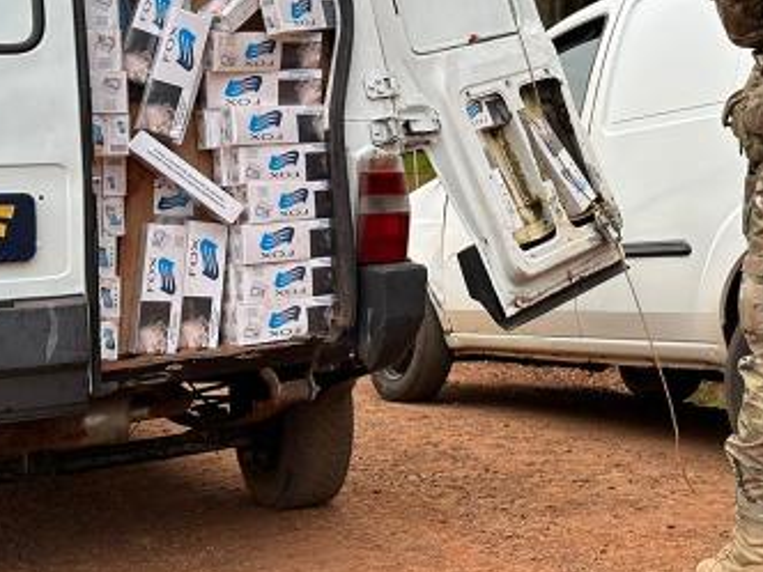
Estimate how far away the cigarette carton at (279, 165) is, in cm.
396.3
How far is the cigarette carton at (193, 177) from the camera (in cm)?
384.6
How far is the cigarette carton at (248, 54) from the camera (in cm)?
396.3
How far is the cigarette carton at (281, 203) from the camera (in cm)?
397.1
